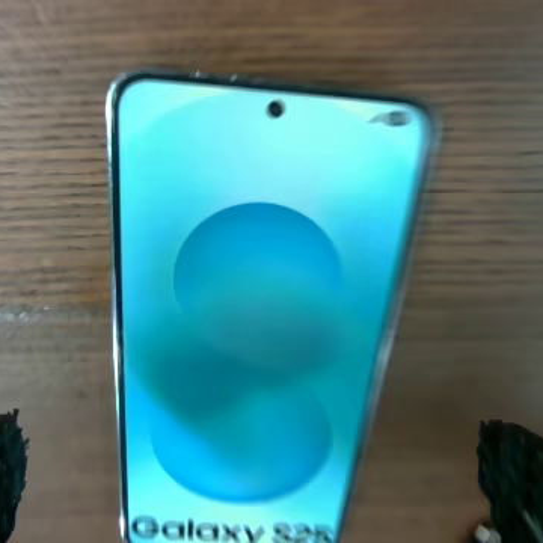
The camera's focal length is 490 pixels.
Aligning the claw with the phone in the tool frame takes 0.002 m right and 0.044 m up.
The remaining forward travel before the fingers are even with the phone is 0.039 m.
